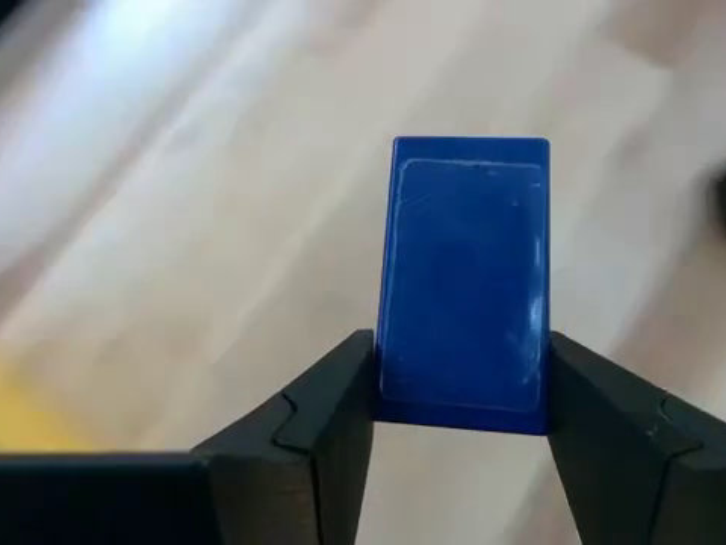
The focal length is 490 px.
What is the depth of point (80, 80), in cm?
22.7
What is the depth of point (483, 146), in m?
0.103
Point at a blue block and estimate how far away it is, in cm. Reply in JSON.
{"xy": [462, 327], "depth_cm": 9.6}
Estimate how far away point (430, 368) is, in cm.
9.5
